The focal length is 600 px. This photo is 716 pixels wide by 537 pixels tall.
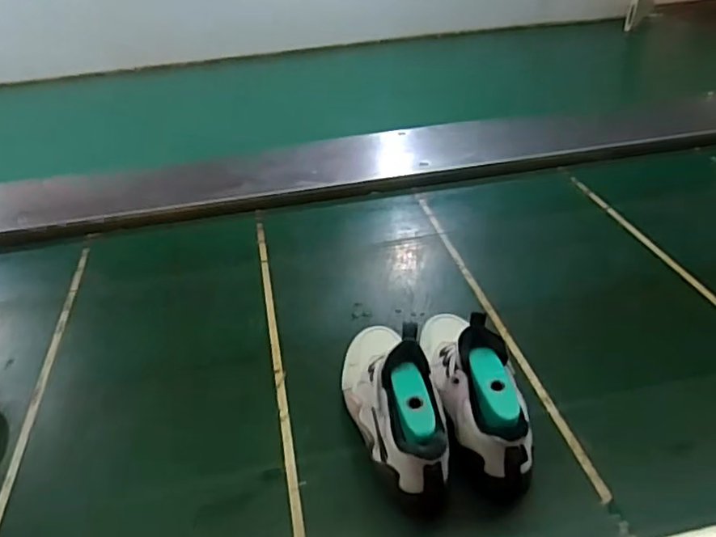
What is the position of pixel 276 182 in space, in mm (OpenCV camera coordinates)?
(-157, -166, 1147)

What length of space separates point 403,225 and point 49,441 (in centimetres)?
64.0

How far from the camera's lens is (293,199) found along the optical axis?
1.13 meters

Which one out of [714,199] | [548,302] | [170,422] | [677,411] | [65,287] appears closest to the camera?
[677,411]

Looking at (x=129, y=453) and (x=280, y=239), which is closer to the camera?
(x=129, y=453)

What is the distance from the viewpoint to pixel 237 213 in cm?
110.7

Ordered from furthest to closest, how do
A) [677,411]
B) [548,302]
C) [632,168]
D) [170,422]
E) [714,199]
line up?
[632,168] > [714,199] > [548,302] > [170,422] > [677,411]

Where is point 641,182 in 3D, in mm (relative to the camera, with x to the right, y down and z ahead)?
(561, -170, 1179)

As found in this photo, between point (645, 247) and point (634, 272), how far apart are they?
81 mm

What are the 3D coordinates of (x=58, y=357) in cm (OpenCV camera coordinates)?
(-41.8, 12.4, 83.3)

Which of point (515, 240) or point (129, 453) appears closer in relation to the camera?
point (129, 453)

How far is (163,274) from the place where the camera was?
3.215 ft

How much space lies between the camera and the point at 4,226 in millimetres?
1140

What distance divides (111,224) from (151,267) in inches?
5.77

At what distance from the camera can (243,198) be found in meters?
1.10

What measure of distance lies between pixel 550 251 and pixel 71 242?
32.82 inches

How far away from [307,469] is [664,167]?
0.92 metres

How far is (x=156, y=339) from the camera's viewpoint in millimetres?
854

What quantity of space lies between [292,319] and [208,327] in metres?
0.12

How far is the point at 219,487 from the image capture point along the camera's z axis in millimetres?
651

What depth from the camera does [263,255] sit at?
100.7 centimetres

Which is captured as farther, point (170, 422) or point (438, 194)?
point (438, 194)

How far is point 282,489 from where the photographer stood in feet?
2.09
